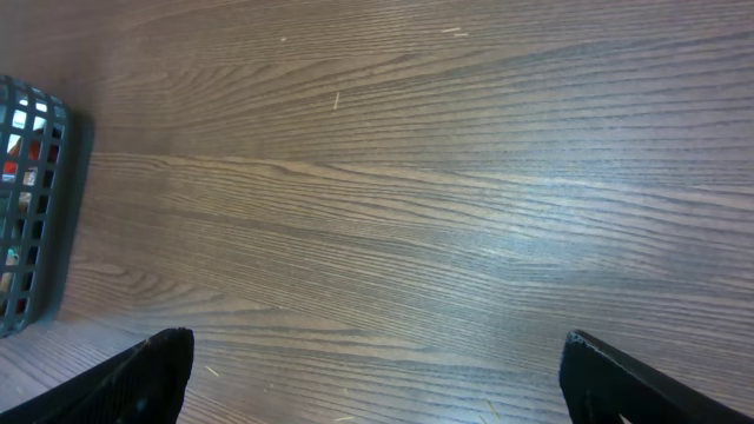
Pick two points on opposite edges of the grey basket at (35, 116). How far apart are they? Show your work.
Physical span: about 33.7 cm
Opposite edges: (35, 88), (35, 318)
Span in the image = 318 - 88 = 230 px
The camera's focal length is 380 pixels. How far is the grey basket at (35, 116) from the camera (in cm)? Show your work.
Distance from the camera = focal length * physical span / span in the image = 380 * 33.7 / 230 = 55.7 cm
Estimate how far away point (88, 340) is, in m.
0.54
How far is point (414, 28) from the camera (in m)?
0.40
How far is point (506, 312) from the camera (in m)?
0.33
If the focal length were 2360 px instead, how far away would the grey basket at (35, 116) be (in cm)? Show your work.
Distance from the camera = focal length * physical span / span in the image = 2360 * 33.7 / 230 = 345.8 cm
